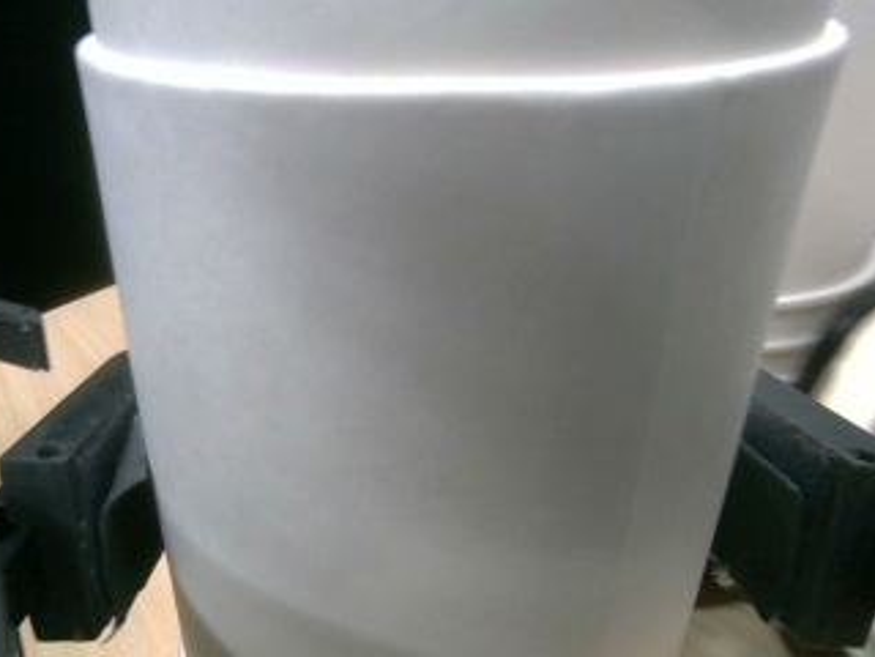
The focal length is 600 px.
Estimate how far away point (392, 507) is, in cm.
4.9
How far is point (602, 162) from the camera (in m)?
0.037
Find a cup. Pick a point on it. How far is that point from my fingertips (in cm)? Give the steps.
Where the fingertips would meet: pixel (409, 373), depth ~ 11.2 cm
Cup: pixel (468, 357), depth ~ 4.2 cm
Ahead = object depth - fingertip depth = 4.2 - 11.2 = -7.0 cm
Right of the fingertips ~ -0.1 cm
Down from the fingertips ~ -0.6 cm
Straight-line distance = sqrt(ahead**2 + right**2 + down**2) = sqrt((-7.0)**2 + (-0.1)**2 + (-0.6)**2) = 7.0 cm
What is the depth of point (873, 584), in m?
0.065
